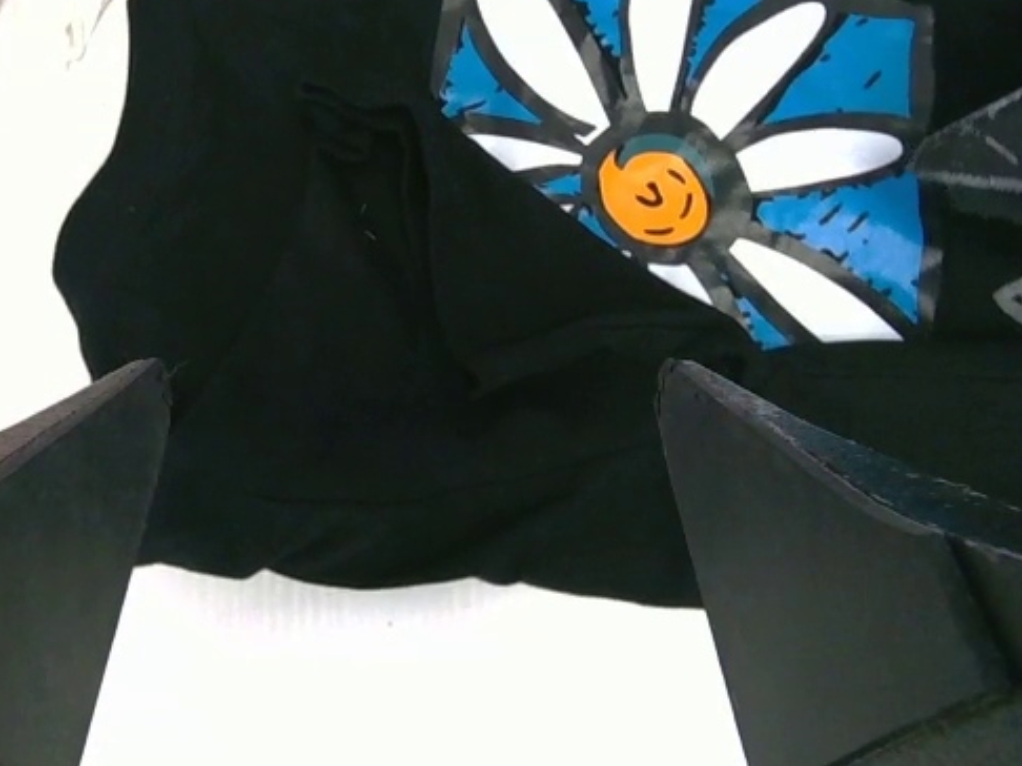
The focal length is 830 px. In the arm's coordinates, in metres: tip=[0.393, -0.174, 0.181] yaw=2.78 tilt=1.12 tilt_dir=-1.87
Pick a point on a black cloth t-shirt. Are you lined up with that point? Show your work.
Black cloth t-shirt: at (528, 62)
Where the gripper would land if it went straight down: (472, 430)
Gap right in the picture ≈ 0.023 m
Gap up in the picture ≈ 0.145 m
Picture right, in the arm's axes = (cos(yaw), sin(yaw)) = (cos(2.78), sin(2.78)) = (-0.935, 0.354)
Picture up, in the arm's axes = (-sin(yaw), cos(yaw)) = (-0.354, -0.935)
Move = gap right × picture right + gap up × picture up = 0.023 × (-0.935, 0.354) + 0.145 × (-0.354, -0.935) = (-0.073, -0.127) m
New position = tip + move = (0.393, -0.174) + (-0.073, -0.127) = (0.320, -0.301) m
Distance to move = √((-0.073)² + (-0.127)²) = 0.146 m
Lined up (within 0.02 m)? 0.146 ≥ 0.02, so no
